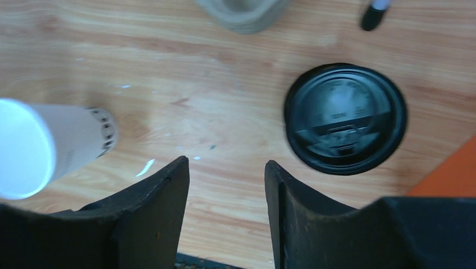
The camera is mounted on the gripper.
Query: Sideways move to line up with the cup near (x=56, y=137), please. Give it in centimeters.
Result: Left 15.0 centimeters
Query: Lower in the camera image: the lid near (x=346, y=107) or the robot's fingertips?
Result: The robot's fingertips
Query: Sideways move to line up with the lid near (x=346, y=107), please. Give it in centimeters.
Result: Right 9.9 centimeters
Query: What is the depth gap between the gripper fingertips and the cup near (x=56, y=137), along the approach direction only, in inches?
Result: Roughly 1.9 inches
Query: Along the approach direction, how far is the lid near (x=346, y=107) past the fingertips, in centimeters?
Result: Roughly 6.4 centimeters
